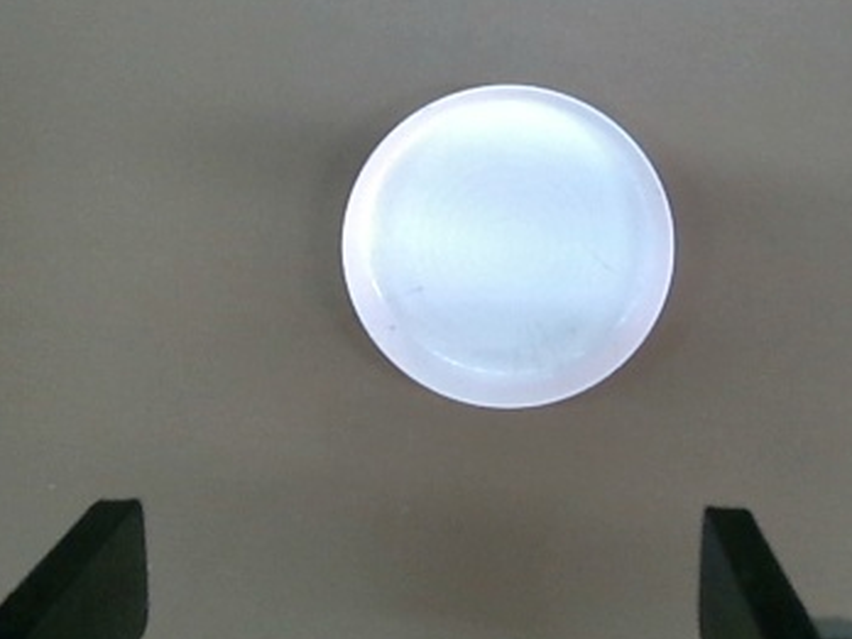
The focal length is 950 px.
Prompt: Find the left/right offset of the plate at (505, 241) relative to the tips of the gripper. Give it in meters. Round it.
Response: That's 0.02 m right.

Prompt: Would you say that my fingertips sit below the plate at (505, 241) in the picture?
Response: Yes.

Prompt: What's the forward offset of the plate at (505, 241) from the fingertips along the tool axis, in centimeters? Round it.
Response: 38 cm from the fingertips.

